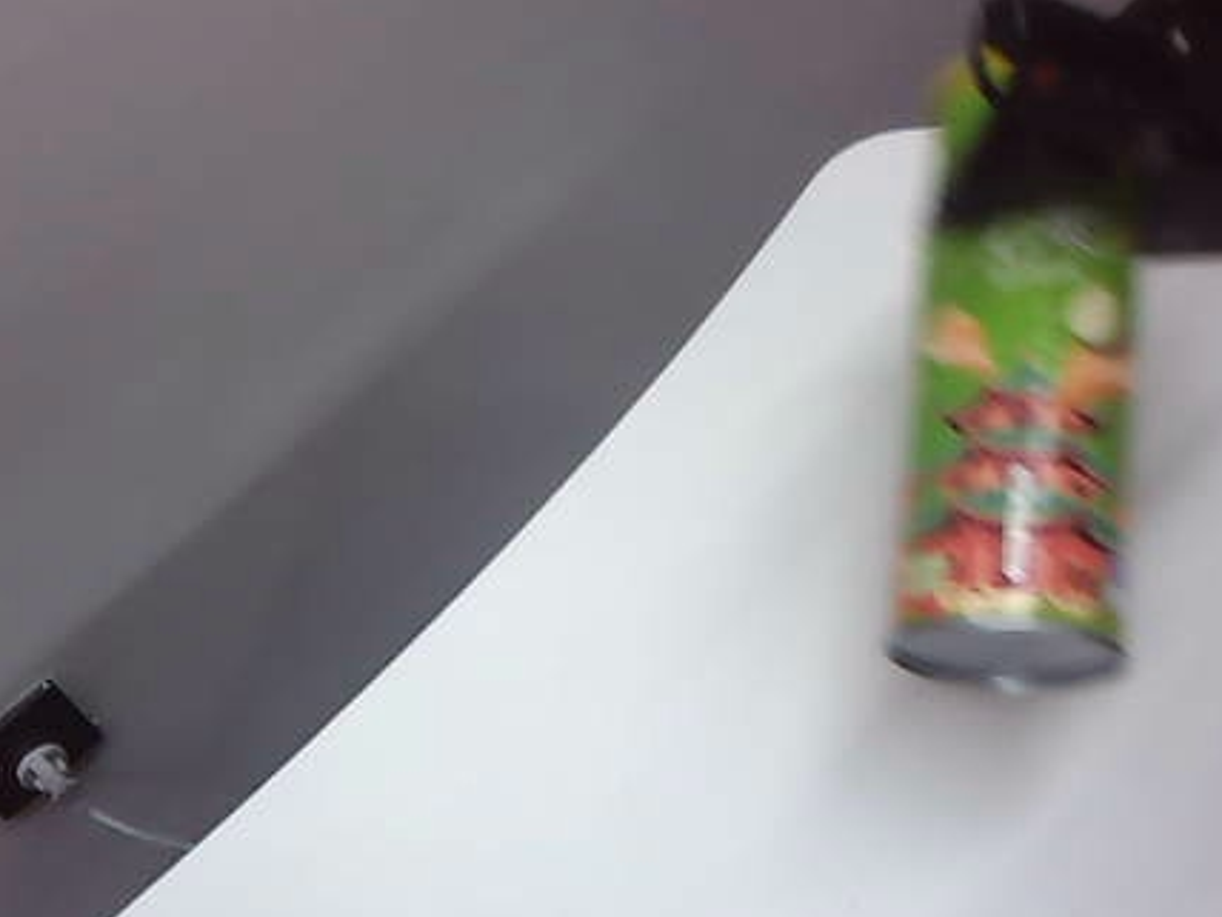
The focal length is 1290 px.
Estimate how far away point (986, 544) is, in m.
0.371
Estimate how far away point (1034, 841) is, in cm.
42.7
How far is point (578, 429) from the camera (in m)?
1.172
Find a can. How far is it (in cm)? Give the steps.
Position in the image: (1026, 329)
Opposite edges: (1005, 687), (1019, 210)
Apparent span = sqrt((1019 - 1005)^2 + (687 - 210)^2) = 477 px
True span ≈ 14.1 cm
Depth = focal length * true span / apparent span = 1290 * 14.1 / 477 = 38.1 cm
